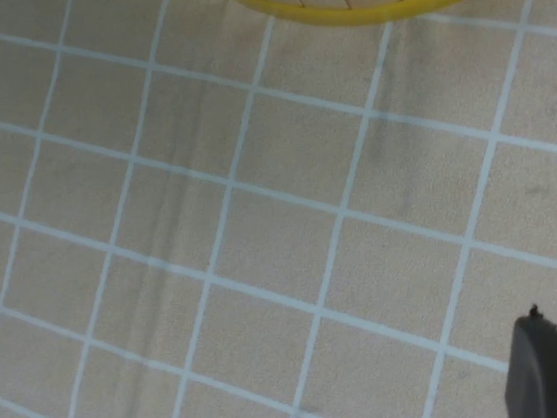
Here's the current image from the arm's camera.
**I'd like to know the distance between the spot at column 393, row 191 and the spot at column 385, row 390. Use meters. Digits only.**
0.075

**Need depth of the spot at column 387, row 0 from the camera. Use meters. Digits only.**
0.221

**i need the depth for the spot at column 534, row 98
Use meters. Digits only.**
0.218

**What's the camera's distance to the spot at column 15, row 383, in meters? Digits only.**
0.280

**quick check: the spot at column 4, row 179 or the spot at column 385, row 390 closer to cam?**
spot at column 385, row 390

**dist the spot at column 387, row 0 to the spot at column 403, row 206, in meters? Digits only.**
0.076

